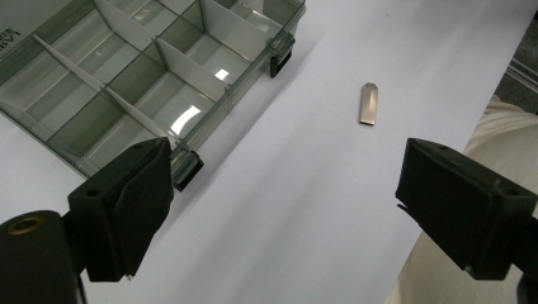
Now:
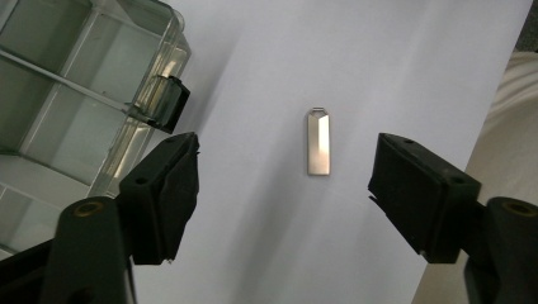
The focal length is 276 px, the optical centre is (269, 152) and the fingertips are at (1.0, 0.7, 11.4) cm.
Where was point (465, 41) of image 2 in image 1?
[470, 67]
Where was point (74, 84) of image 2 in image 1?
[216, 36]
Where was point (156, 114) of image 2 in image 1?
[279, 54]
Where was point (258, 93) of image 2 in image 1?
[332, 67]
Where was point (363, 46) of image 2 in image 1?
[402, 56]
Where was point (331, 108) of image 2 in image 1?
[379, 86]
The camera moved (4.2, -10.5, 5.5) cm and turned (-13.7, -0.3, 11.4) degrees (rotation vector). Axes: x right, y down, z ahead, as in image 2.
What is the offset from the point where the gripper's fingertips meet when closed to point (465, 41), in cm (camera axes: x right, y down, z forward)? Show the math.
Same point in image 1: (470, 67)
Lens distortion: small
Without the rotation = (470, 67) rotated by (13.7, 0.3, -11.4) degrees = (469, -59)
Shift in y = -59 − 41 = -100 px
Pixels from centre = -59 − 152 = -211 px
Depth = (focal length × move down − pixels from centre × move ahead) / shift = (276 × (-10.5) − (-211) × 5.5) / (-100) = (-2898 − (-1160.5)) / (-100) = -1737.5 / (-100) = 17.4 cm
Right of the camera ≈ 12.5 cm
Down from the camera ≈ -7.1 cm
Offset = (right, down, depth) − fingertips = (12.5, -7.1, 17.4) − (1.0, 0.7, 11.4) = (11.5, -7.8, 6.0) cm
Between the fingers? no
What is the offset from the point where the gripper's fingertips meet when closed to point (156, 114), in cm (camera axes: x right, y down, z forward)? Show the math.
Same point in image 1: (279, 54)
Lens distortion: small
Without the rotation = (279, 54) rotated by (13.7, 0.3, -11.4) degrees = (253, -29)
Shift in y = -29 − 114 = -143 px
Pixels from centre = -29 − 152 = -181 px
Depth = (focal length × move down − pixels from centre × move ahead) / shift = (276 × (-10.5) − (-181) × 5.5) / (-143) = (-2898 − (-995.5)) / (-143) = -1902.5 / (-143) = 13.3 cm
Right of the camera = (x − centre x) × depth / focal length = (156 − 269) × 13.3 / 276 = -5.4 cm
Down from the camera = (y − centre y) × depth / focal length = (114 − 152) × 13.3 / 276 = -1.8 cm
Offset = (right, down, depth) − fingertips = (-5.4, -1.8, 13.3) − (1.0, 0.7, 11.4) = (-6.4, -2.5, 1.9) cm
Between the fingers? no
